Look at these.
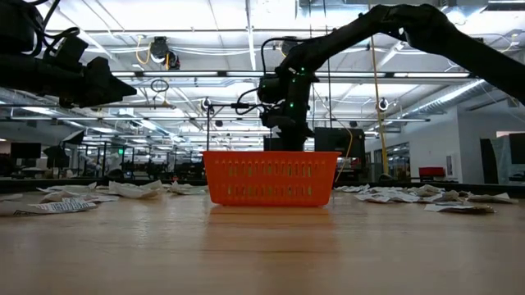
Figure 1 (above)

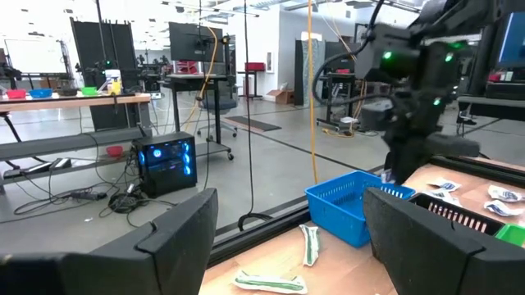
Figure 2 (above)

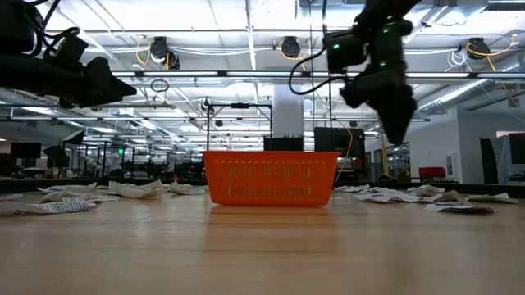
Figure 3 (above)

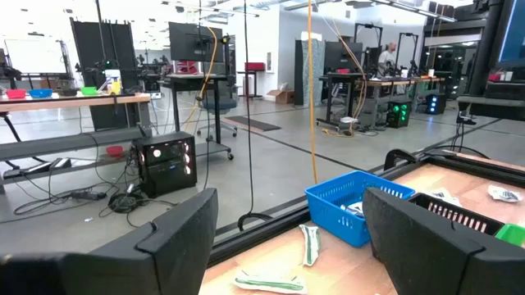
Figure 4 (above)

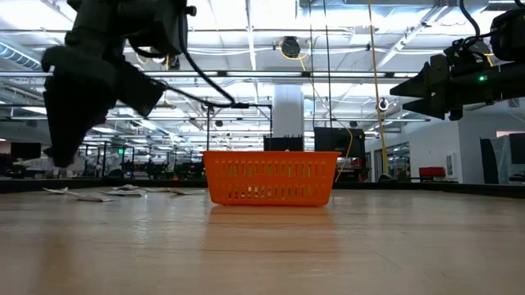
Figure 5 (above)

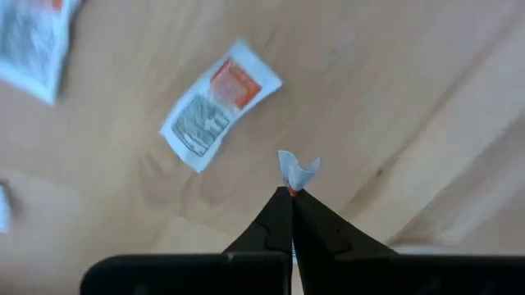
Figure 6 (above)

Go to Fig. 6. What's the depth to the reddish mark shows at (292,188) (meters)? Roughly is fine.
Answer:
About 0.1 m.
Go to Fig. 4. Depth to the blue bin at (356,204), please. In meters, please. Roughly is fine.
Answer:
I'd estimate 0.5 m.
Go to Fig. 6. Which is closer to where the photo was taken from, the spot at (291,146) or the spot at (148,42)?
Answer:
The spot at (148,42) is nearer.
